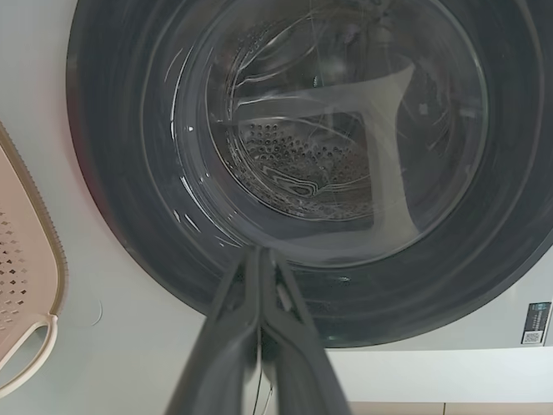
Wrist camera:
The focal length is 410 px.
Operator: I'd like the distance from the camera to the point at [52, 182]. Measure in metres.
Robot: 0.408 m
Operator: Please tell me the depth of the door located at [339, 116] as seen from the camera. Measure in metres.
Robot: 0.404 m
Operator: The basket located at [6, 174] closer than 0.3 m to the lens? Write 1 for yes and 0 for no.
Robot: 0
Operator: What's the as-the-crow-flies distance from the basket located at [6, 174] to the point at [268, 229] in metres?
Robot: 0.267 m
